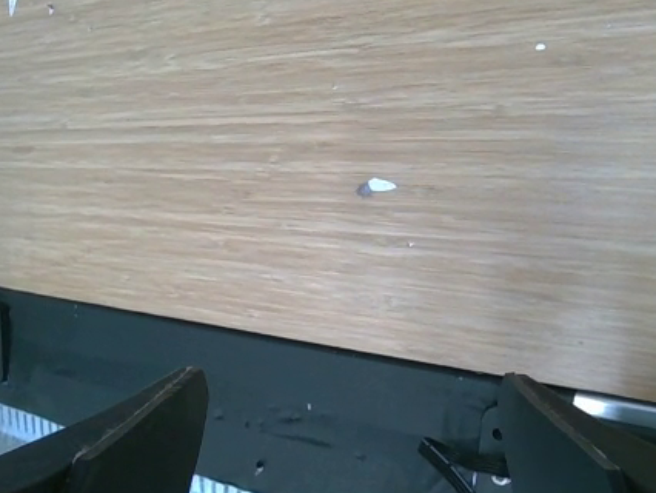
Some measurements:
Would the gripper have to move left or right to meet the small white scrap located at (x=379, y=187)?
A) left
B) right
B
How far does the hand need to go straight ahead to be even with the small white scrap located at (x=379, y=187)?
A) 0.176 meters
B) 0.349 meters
A
